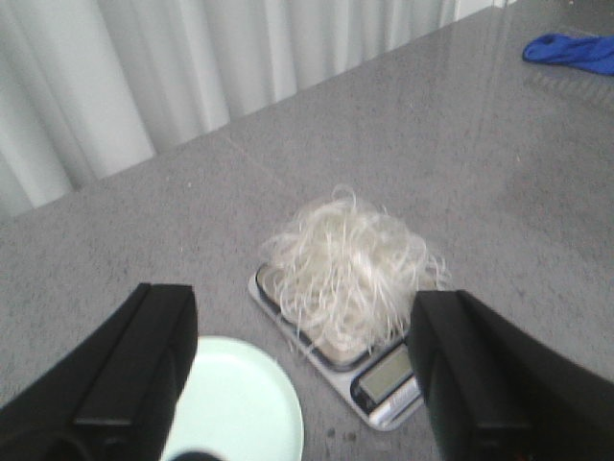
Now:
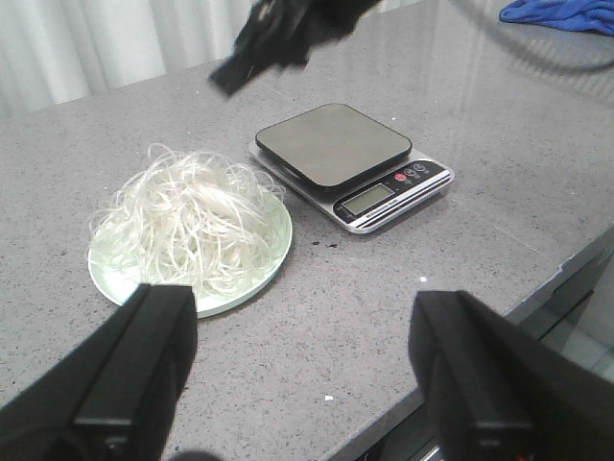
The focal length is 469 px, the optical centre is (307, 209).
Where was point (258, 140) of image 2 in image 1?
[258, 280]
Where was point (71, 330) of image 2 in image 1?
out of view
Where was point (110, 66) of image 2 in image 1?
[92, 155]
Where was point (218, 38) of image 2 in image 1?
[210, 109]
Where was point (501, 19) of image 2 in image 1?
[525, 59]
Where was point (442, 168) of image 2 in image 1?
hidden
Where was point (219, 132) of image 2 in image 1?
[214, 248]
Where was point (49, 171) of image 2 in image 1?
[26, 318]
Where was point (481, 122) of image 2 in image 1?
[512, 226]
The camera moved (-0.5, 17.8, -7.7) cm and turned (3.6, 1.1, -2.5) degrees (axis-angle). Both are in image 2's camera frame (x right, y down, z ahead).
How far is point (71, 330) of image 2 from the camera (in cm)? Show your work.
Match in image 1: out of view, so can't triangulate
Depth by eye ≈ 38.3 cm
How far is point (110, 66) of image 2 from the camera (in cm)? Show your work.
Match in image 1: (92, 155)
Lens distortion: small
With the camera's turn undone = (92, 155) rotated by (-3.6, -1.1, 2.5) degrees = (84, 175)
Parallax in y = 175 - 66 = 109 px
Pixels from centre = 175 - 209 = -34 px
Depth = (focal length × move down - pixels from centre × move ahead) / parallax = (469 × 17.8 - (-34) × (-7.7)) / 109 = (8348.2 - 261.8) / 109 = 8086.4 / 109 = 74.2 cm
